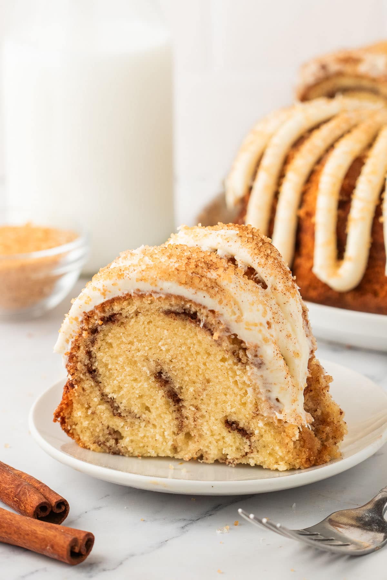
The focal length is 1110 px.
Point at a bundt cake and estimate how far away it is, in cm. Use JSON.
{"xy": [198, 356], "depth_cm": 36.1}
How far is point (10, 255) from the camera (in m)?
0.53
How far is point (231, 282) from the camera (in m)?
0.35
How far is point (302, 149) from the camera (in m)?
0.52
